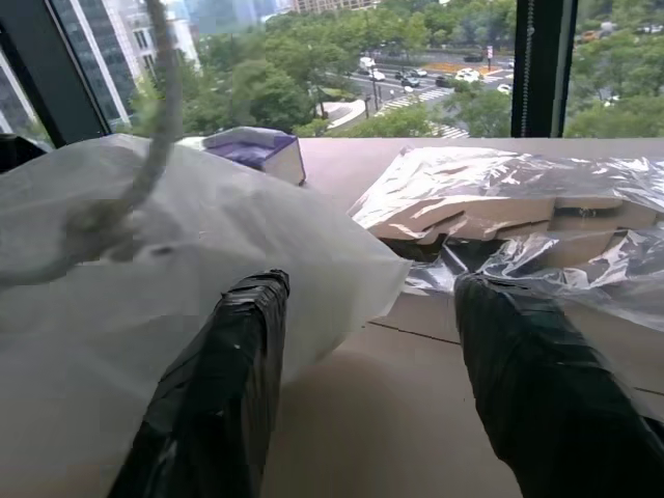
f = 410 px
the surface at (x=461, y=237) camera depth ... 29.1 centimeters
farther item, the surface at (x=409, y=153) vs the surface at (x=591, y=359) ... The surface at (x=409, y=153)
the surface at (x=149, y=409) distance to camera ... 6.0 centimeters
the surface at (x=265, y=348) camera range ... 7.2 centimeters
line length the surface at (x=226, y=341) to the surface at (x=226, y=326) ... 0.4 centimeters
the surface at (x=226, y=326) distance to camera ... 6.9 centimeters
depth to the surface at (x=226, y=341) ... 6.6 centimeters
